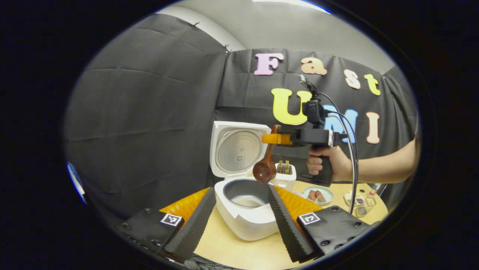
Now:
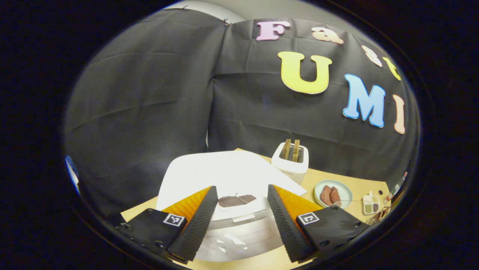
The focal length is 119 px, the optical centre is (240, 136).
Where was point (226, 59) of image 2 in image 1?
[227, 92]
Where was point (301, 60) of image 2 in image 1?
[289, 97]
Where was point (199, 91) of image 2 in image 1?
[204, 121]
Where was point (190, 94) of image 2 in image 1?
[197, 123]
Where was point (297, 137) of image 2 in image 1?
[286, 158]
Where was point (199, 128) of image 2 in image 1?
[203, 153]
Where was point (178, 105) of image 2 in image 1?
[188, 133]
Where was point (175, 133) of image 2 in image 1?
[184, 157]
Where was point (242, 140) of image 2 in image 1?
hidden
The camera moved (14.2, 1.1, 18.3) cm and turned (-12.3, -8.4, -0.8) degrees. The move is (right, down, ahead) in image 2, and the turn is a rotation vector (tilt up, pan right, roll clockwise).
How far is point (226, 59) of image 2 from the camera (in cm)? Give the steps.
Match in image 1: (227, 92)
Lens distortion: too large to triangulate
Depth ≈ 80.4 cm
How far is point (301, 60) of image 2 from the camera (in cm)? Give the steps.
Match in image 1: (289, 97)
Lens distortion: too large to triangulate
Depth ≈ 55.7 cm
